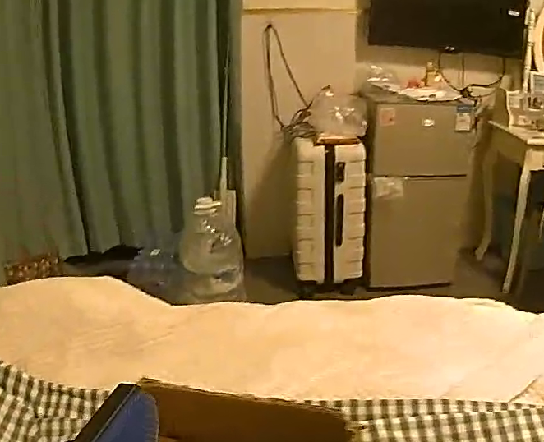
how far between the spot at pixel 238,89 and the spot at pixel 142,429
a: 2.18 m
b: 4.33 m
a
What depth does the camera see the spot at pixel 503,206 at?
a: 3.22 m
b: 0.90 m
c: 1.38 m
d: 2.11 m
d
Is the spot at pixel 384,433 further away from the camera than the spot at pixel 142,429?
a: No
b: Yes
b
